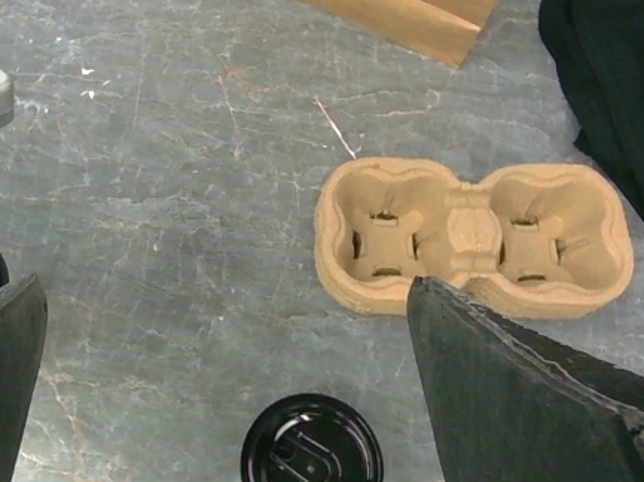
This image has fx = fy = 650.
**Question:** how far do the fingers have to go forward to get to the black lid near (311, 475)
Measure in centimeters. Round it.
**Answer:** 5 cm

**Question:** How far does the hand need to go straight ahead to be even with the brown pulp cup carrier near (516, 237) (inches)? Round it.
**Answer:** 8 in

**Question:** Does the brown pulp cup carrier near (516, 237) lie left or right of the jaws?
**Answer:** Right

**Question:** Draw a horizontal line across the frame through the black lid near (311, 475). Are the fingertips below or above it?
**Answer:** Above

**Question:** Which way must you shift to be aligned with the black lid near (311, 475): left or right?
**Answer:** Right

